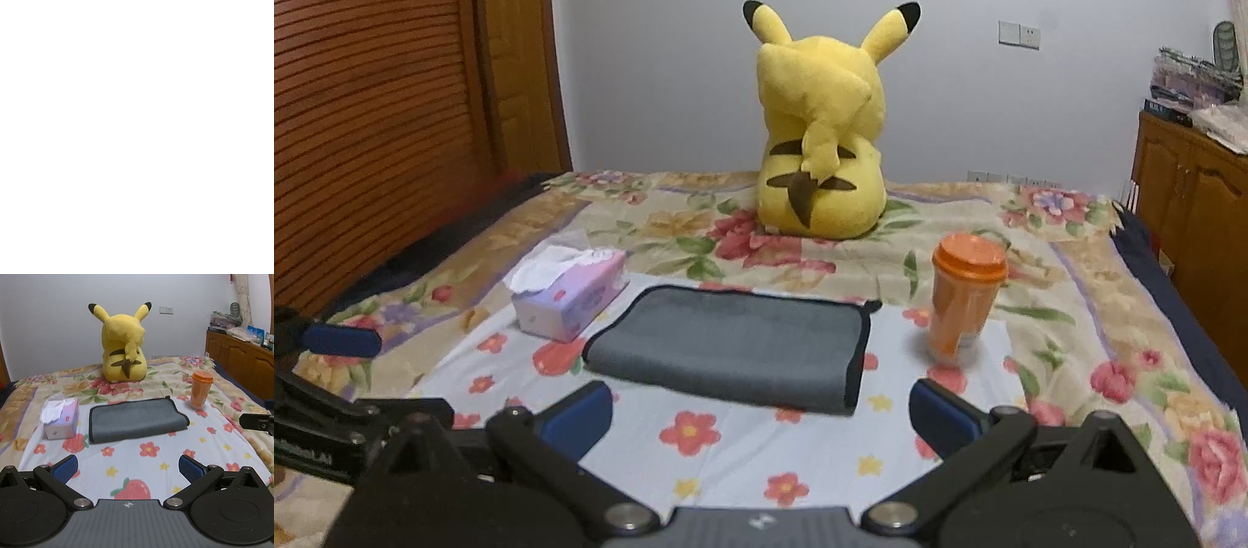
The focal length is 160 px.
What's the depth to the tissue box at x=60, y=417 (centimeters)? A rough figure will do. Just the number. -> 42
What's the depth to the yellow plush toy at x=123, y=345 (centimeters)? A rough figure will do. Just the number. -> 72
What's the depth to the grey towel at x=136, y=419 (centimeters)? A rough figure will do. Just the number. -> 49
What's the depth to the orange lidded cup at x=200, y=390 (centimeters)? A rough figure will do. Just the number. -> 52
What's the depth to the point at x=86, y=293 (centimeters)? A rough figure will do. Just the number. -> 123
